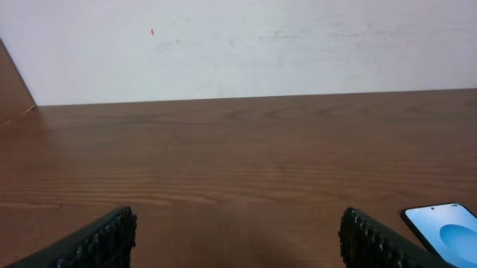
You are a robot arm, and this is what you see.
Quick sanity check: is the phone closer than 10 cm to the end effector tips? no
